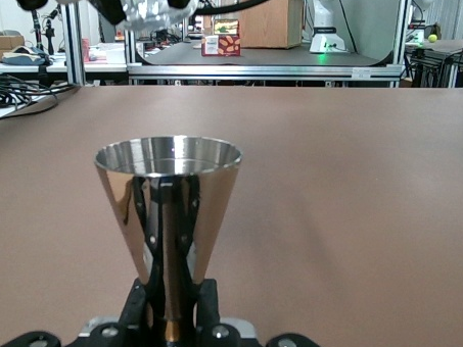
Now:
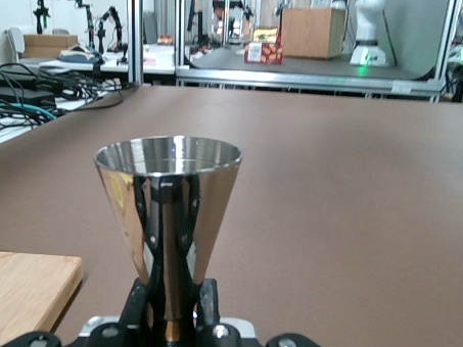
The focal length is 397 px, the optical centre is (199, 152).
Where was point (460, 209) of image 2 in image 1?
[429, 216]
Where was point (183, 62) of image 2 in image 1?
[135, 59]
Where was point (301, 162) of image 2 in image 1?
[247, 167]
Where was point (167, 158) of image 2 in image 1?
moved
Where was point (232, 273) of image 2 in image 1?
hidden
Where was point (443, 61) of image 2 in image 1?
[400, 46]
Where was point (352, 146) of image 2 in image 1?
[307, 143]
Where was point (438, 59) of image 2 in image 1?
[396, 44]
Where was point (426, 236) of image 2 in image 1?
[391, 257]
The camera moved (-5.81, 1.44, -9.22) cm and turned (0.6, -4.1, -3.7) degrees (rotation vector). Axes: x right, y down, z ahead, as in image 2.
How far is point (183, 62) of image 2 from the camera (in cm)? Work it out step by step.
In image 1: (135, 59)
Lens distortion: small
With the camera's turn undone = (135, 59) rotated by (-0.6, 4.1, 3.7) degrees = (170, 61)
Shift in x = 170 - 183 = -13 px
Pixels from centre = 170 - 199 = -29 px
Depth = (focal length * move right - pixels from centre * move ahead) / shift = (397 * (-5.81) - (-29) * (-9.22)) / (-13) = (-2306.57 - 267.38) / (-13) = -2573.95 / (-13) = 198.0 cm
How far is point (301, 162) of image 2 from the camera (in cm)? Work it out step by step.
In image 1: (247, 167)
Lens distortion: small
With the camera's turn undone = (247, 167) rotated by (-0.6, 4.1, 3.7) degrees = (275, 175)
Shift in x = 275 - 301 = -26 px
Pixels from centre = 275 - 199 = 76 px
Depth = (focal length * move right - pixels from centre * move ahead) / shift = (397 * (-5.81) - 76 * (-9.22)) / (-26) = (-2306.57 - (-700.72)) / (-26) = -1605.85 / (-26) = 61.8 cm
